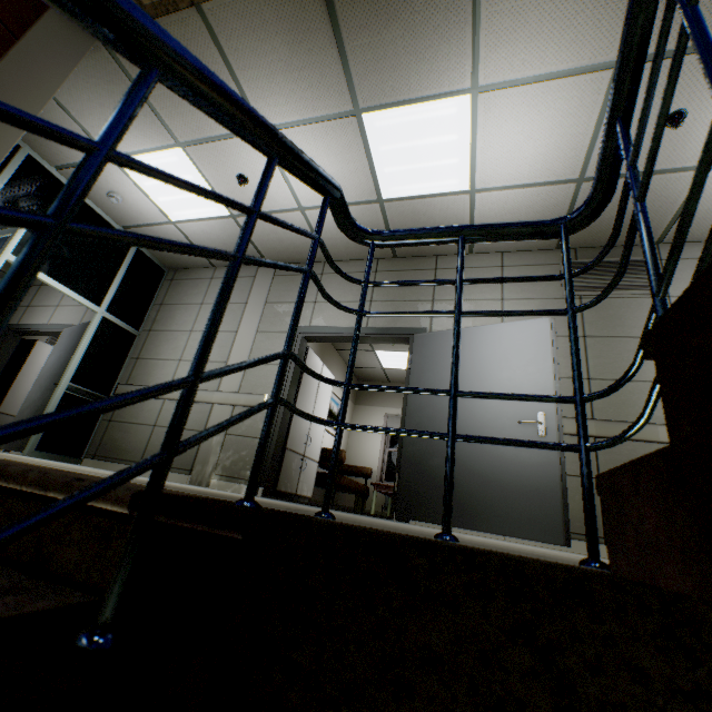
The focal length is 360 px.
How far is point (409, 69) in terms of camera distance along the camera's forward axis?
285cm

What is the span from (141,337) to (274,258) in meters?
2.46

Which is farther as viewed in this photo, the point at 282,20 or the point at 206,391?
the point at 206,391

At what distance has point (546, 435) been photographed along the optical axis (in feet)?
10.1

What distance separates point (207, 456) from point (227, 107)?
4423 mm

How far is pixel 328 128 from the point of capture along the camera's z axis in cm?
340

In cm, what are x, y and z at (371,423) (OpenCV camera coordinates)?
(39, 175, 926)

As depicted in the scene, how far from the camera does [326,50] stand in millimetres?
2816

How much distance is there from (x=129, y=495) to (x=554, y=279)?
3.88ft

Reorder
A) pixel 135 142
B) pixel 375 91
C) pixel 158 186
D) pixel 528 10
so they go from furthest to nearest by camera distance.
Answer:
1. pixel 158 186
2. pixel 135 142
3. pixel 375 91
4. pixel 528 10

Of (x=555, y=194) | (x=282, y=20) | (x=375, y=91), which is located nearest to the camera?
(x=282, y=20)

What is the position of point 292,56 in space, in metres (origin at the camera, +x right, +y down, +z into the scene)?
(-0.52, -2.43, 2.89)

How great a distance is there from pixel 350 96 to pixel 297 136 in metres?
0.68

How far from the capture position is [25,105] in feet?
8.15

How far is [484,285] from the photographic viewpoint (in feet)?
14.4

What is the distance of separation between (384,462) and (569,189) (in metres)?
6.95

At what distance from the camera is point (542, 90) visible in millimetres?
2834

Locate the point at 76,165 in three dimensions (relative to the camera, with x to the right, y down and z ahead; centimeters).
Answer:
(-341, -232, 434)

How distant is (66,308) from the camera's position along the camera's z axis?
6488mm

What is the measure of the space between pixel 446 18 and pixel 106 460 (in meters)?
5.97

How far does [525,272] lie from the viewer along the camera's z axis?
433 centimetres

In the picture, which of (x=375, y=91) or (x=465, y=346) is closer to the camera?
(x=375, y=91)
